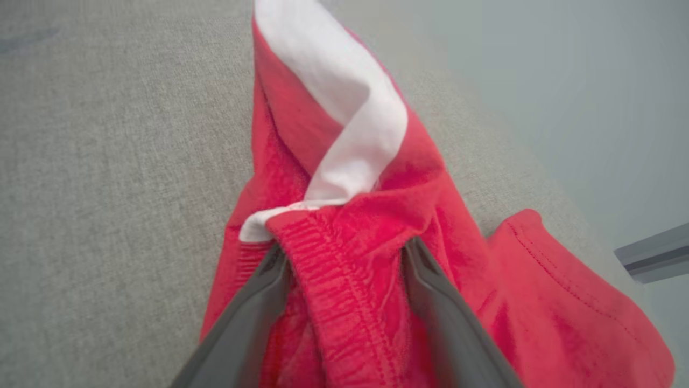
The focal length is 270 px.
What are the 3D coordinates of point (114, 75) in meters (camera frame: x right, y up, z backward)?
(-0.121, 0.073, -0.136)

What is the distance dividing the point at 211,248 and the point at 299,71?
0.074 m

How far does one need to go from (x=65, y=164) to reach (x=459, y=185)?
19.9 cm

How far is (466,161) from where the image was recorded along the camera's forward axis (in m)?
0.182

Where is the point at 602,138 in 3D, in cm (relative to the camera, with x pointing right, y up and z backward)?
(40.4, 11.9, -40.1)

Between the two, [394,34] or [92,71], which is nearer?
[92,71]

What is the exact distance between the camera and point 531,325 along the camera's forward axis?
0.125 meters

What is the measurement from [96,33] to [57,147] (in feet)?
0.281

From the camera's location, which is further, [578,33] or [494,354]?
[578,33]

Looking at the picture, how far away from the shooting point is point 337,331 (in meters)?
0.072

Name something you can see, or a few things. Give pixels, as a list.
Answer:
- folded white band (344,108)

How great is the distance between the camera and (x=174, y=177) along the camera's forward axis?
0.116 meters

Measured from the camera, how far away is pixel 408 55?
0.790 ft

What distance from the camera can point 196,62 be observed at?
0.153m

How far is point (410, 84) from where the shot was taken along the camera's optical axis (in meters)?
0.211

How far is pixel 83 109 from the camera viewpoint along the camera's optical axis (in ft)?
0.402

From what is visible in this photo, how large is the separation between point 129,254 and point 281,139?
7.2 cm
